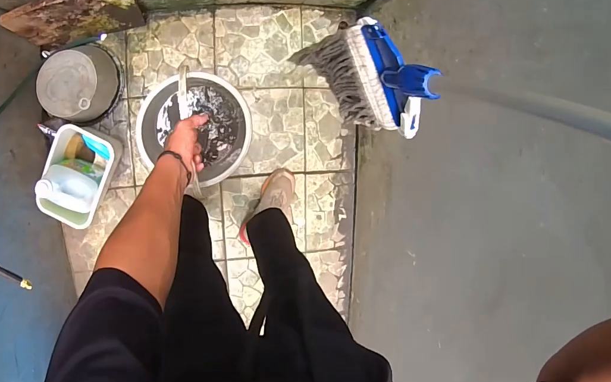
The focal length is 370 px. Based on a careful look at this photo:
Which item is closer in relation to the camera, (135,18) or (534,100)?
(534,100)

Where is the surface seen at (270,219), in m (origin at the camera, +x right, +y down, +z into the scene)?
(-0.108, 0.088, 1.125)

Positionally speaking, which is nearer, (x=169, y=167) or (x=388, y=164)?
(x=169, y=167)

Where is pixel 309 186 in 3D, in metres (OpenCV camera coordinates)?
(0.016, -0.018, 1.347)

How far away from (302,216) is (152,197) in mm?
950

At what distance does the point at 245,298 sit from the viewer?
135.3 centimetres

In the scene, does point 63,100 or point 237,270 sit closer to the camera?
point 63,100

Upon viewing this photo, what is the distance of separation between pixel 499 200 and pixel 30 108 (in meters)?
1.276

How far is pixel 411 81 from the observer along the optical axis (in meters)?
0.383

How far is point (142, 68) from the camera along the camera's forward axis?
1.104 meters

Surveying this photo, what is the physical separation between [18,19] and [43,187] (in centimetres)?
47.8

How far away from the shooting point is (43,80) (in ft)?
2.733

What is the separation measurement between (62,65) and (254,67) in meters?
0.630

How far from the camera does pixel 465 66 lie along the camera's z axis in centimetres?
70.1

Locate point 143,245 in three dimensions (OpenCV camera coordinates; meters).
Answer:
(-0.175, 0.057, 0.370)

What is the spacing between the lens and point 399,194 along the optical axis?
41.40 inches

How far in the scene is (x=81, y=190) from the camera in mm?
905

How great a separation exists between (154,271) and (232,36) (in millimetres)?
1021

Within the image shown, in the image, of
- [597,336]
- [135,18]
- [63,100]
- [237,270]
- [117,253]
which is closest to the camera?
[597,336]

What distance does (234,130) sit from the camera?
35.11 inches

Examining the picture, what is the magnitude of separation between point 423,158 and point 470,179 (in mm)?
202

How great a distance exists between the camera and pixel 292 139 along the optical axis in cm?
130.2

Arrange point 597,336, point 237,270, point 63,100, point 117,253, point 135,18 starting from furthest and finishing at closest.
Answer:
point 237,270 > point 135,18 > point 63,100 > point 117,253 > point 597,336
